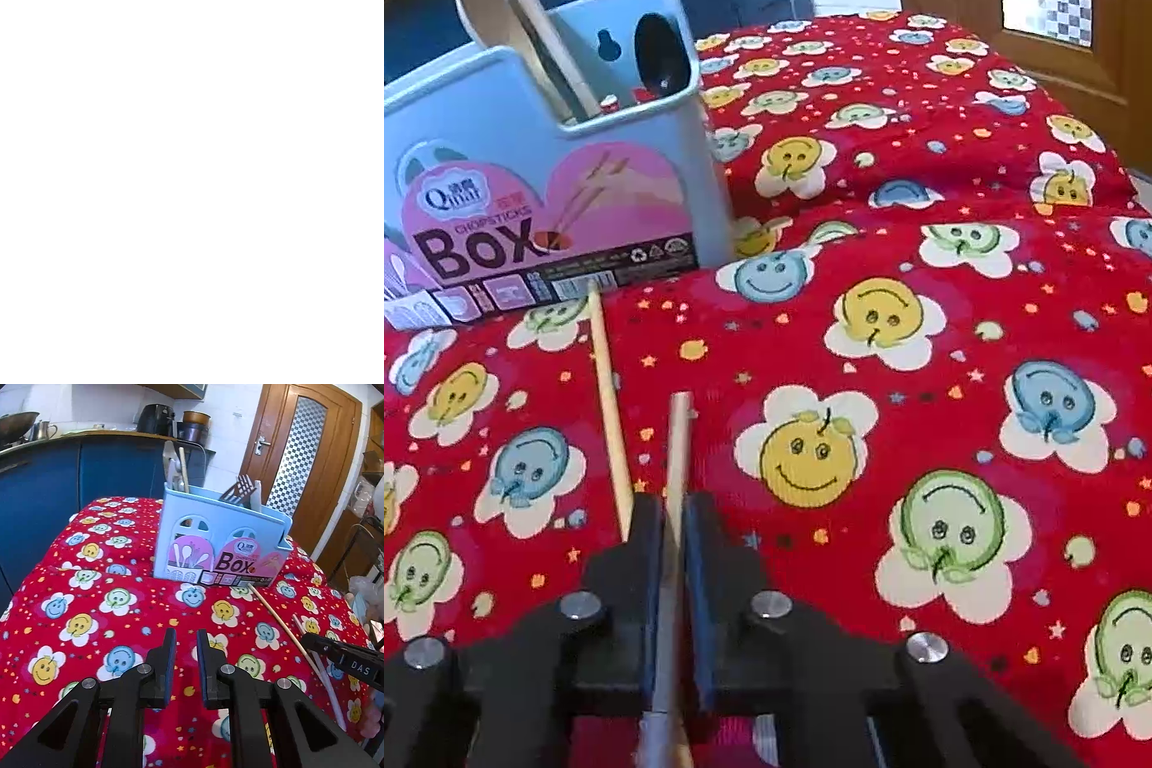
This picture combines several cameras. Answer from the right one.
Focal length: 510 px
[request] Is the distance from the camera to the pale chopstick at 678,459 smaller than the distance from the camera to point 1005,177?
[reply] Yes
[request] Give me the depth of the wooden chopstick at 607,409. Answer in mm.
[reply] Around 153 mm
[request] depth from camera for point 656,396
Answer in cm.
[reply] Around 15.5 cm
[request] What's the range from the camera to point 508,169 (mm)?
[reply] Around 147 mm
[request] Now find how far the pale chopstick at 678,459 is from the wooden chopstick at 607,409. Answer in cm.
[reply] Around 3.7 cm
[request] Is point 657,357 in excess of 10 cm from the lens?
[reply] Yes
